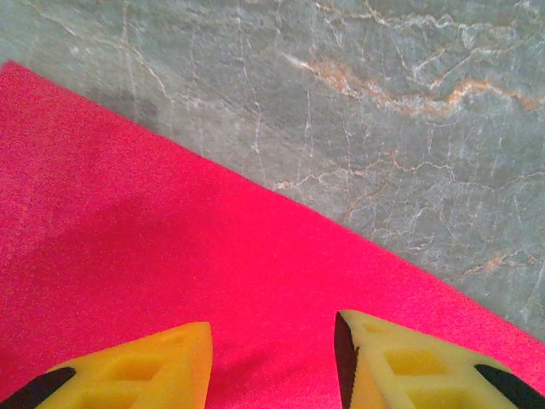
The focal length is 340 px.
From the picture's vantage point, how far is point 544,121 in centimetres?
20.5

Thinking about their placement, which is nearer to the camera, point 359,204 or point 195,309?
point 195,309

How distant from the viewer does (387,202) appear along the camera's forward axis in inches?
6.46

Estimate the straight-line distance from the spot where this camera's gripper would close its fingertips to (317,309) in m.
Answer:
0.067

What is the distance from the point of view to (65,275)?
0.357 feet

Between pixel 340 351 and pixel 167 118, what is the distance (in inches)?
3.58

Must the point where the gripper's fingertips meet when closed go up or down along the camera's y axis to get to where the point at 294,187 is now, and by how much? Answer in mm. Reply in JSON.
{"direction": "up", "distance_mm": 42}

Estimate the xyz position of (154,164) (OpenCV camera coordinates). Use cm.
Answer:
(-3.8, -1.4, 11.3)

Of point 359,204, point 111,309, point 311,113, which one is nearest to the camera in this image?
point 111,309

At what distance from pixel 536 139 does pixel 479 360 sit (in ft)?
0.662

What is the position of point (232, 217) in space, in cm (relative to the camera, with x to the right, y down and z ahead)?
(-1.4, 0.5, 12.8)

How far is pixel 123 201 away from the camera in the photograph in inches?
4.37

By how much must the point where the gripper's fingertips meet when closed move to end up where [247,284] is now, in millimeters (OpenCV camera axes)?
(-10, -3, 43)

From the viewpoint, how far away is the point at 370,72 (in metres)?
0.145

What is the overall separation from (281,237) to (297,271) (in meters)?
0.019

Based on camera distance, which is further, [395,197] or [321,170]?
[395,197]

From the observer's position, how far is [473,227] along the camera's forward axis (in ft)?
0.645

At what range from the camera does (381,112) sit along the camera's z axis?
0.152 meters

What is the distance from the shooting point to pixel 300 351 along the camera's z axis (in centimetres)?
15.6

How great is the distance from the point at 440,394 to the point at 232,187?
0.295ft

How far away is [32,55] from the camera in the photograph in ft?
0.314

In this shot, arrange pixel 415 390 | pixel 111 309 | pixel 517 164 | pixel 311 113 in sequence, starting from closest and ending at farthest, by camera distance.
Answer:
pixel 415 390, pixel 111 309, pixel 311 113, pixel 517 164

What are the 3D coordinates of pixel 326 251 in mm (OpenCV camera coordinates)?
(26, 21, 151)

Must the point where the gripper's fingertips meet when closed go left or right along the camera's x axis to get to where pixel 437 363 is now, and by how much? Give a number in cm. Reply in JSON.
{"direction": "right", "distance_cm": 3.3}

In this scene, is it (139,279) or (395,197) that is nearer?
(139,279)

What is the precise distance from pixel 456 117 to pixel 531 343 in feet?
0.637

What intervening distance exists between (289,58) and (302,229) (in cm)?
6.9
